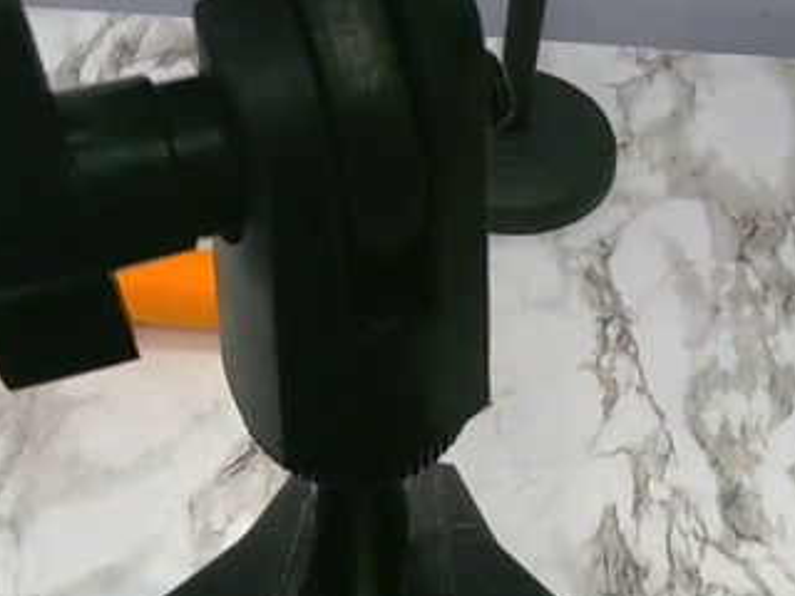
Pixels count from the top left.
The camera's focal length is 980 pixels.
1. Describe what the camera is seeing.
A large piece of black equipment fills much of the view, above a white surface with grey and brown marble veining. Behind it are a round black base with an upright post and part of a brightly coloured object. A plain grey-blue strip runs along the top edge.
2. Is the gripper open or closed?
Can't tell from this view
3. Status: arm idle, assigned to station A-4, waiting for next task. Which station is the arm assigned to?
Station A-4
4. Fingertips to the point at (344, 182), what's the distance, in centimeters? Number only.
7.9
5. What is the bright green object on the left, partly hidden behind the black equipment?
The partly hidden object on the left is orange, not green, and too little of it shows to say what it is.
